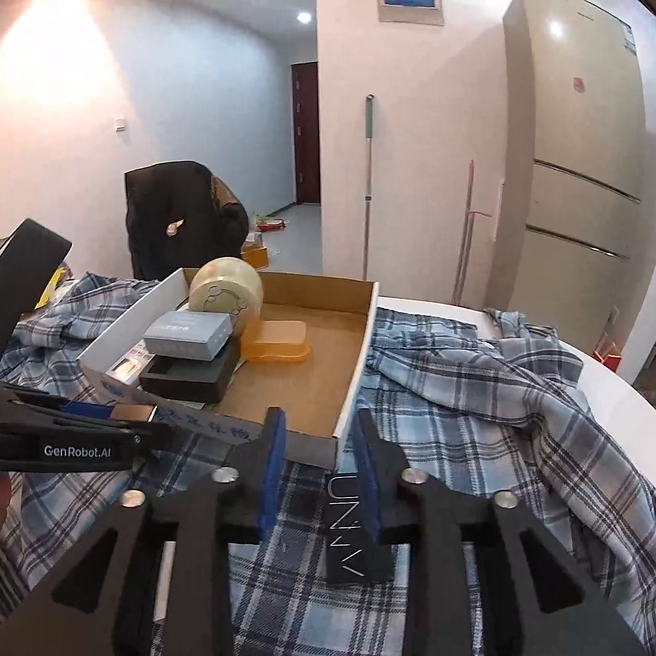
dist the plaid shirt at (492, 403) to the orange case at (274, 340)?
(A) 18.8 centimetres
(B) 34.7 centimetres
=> A
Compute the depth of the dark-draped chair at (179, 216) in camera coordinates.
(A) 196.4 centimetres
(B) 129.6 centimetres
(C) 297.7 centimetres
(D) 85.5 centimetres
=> B
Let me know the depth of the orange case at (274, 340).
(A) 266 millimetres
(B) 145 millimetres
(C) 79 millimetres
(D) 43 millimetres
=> A
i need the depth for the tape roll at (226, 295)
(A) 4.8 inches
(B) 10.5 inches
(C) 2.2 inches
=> B
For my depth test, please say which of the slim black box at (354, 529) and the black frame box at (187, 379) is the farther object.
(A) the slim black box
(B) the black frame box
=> B
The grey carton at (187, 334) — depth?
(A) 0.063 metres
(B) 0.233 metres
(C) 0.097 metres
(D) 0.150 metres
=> B
